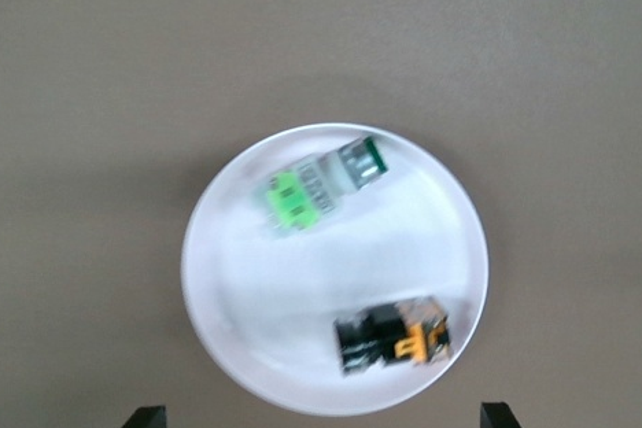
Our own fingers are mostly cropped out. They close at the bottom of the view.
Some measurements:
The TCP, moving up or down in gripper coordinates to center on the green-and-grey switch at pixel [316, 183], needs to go 6.4 cm up.
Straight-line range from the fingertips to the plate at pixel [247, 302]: 19.2 cm.
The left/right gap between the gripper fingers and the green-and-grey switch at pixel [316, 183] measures 1.2 cm left.
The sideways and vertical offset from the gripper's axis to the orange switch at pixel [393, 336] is 3.2 cm right and 2.5 cm down.
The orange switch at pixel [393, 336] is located 15.1 cm from the end effector's fingertips.
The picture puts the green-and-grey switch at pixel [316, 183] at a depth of 30.0 cm.
